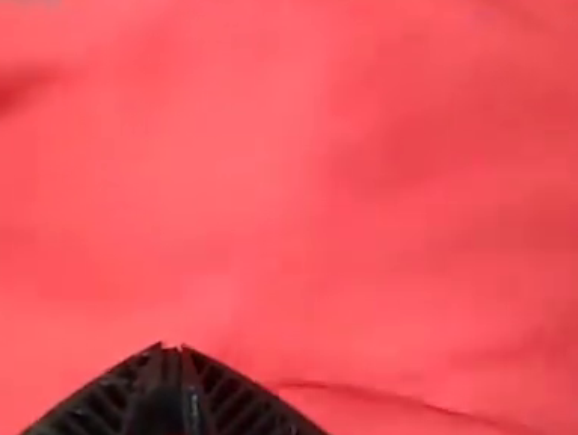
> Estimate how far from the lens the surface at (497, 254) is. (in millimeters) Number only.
186
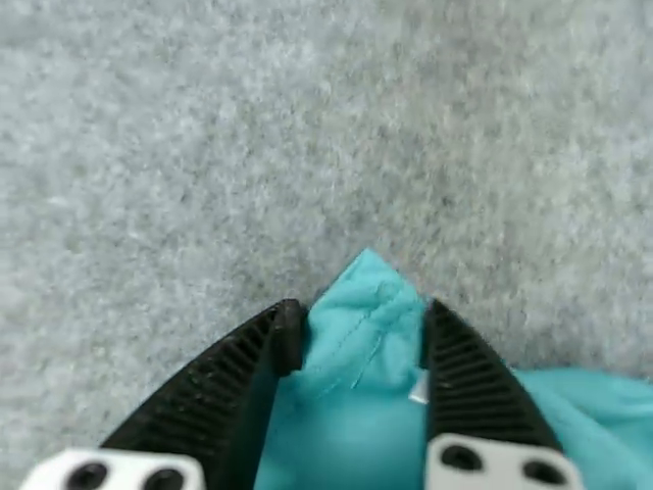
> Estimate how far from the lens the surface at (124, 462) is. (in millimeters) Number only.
73
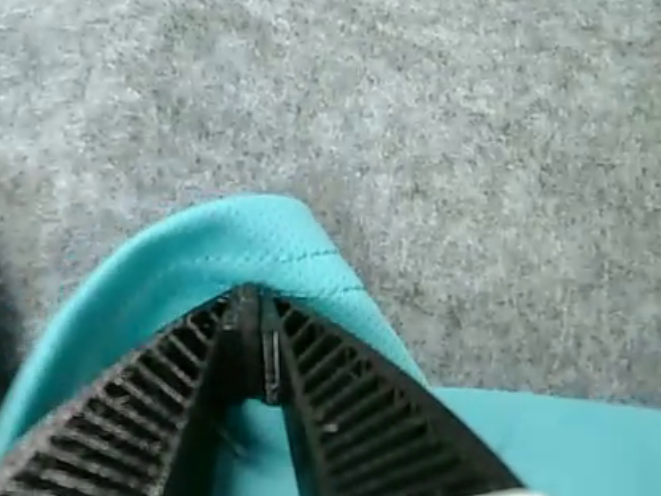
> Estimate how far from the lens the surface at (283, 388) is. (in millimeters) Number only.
116
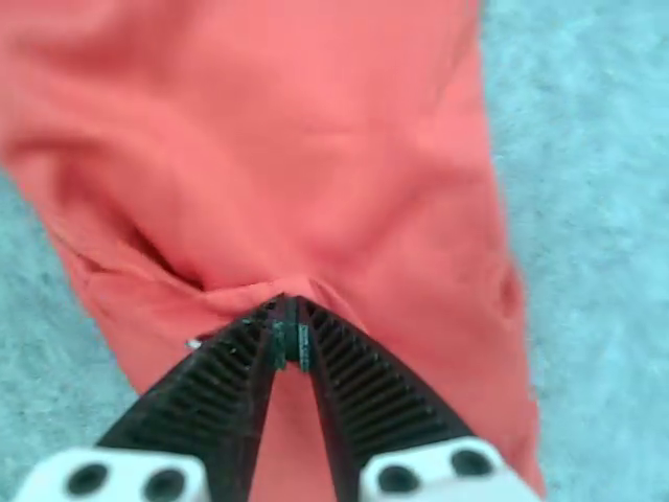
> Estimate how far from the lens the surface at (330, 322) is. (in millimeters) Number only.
118
